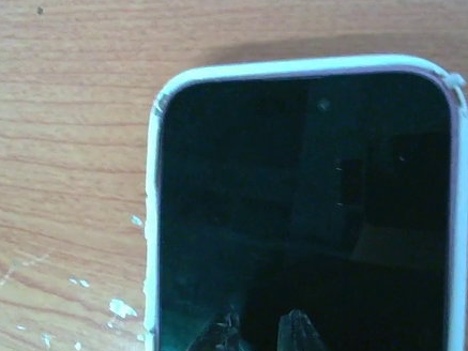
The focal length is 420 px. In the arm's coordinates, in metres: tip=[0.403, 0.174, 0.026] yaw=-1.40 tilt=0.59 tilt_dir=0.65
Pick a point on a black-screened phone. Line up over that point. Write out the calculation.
Black-screened phone: pixel (342, 229)
Going straight down, the gripper lands at: (266, 322)
Offset right in the image ≈ 0.018 m
Offset up in the image ≈ 0.022 m
Image right, in the arm's axes = (cos(yaw), sin(yaw)) = (cos(-1.40), sin(-1.40)) = (0.170, -0.985)
Image up, in the arm's axes = (-sin(yaw), cos(yaw)) = (0.985, 0.170)
Move = offset right × image right + offset up × image up = 0.018 × (0.170, -0.985) + 0.022 × (0.985, 0.170) = (0.025, -0.014) m
New position = tip + move = (0.403, 0.174) + (0.025, -0.014) = (0.428, 0.160) m
Distance to move = √(0.025² + (-0.014)²) = 0.029 m
Lined up already (within 0.02 m)? 0.029 ≥ 0.02, so no
